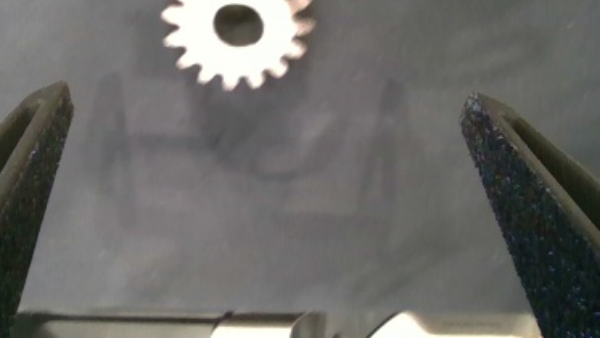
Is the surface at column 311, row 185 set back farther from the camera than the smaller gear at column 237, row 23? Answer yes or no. Yes
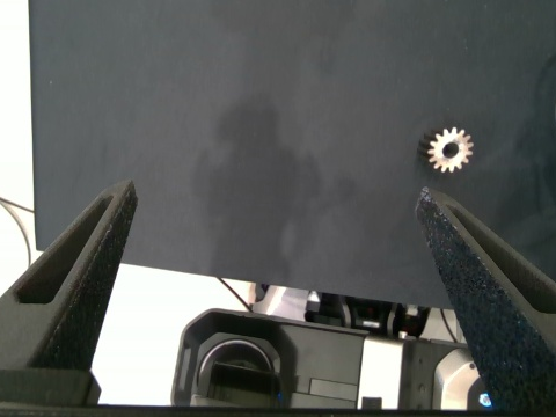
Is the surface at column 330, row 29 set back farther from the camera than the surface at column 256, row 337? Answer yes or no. No
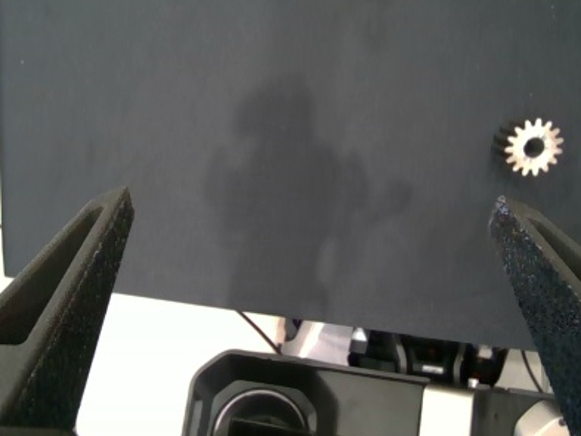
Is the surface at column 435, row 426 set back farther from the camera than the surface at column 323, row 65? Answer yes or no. Yes
